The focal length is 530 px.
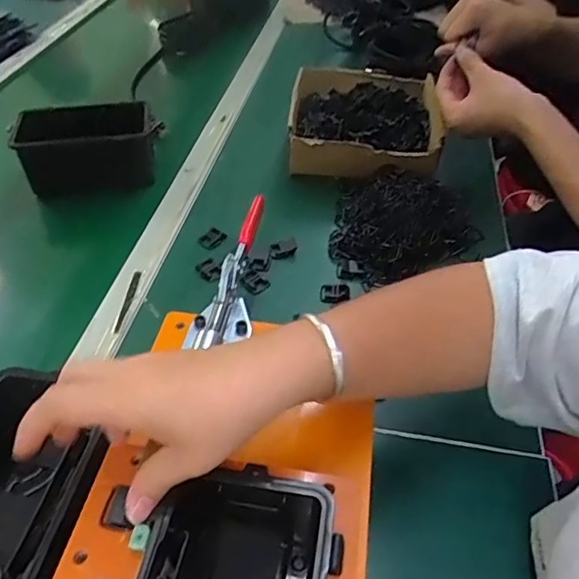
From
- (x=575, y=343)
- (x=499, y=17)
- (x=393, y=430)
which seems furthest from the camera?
(x=499, y=17)

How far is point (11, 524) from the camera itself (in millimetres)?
401

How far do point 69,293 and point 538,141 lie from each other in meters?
1.47

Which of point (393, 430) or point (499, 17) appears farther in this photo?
point (499, 17)

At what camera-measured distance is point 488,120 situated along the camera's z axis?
24.33 inches

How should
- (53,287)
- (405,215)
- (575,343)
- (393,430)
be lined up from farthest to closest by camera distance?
(53,287), (405,215), (393,430), (575,343)

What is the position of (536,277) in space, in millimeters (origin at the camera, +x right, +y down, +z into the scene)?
(168, -8, 364)

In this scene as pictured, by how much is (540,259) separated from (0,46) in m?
0.98

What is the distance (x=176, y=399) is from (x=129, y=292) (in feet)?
1.07

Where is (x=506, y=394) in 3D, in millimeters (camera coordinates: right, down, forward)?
(157, 76, 388)

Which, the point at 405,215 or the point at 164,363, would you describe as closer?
the point at 164,363

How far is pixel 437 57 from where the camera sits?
0.77 m

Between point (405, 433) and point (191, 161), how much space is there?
461mm

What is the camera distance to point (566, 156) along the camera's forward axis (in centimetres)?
55.4

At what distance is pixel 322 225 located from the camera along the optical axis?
67.6 cm

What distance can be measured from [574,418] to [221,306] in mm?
263

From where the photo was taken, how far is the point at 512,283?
37.0 centimetres

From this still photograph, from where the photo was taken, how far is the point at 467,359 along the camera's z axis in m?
0.37

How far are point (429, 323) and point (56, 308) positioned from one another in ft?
5.10

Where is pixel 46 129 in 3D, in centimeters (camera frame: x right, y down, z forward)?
(-31.7, -20.9, 69.6)

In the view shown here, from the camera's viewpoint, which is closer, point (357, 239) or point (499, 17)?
point (357, 239)

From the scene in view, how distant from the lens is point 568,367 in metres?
0.33

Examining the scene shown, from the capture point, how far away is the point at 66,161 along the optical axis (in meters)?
0.68
